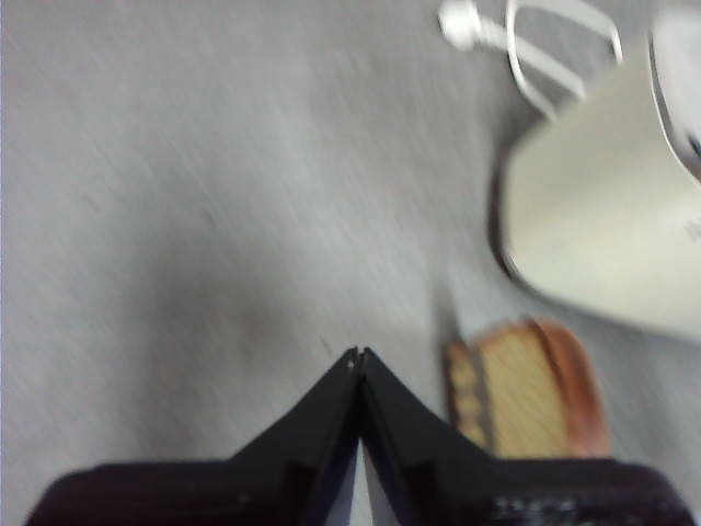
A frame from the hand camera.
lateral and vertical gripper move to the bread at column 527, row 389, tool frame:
Right: 9 cm, down: 8 cm.
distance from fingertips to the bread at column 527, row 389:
16 cm.
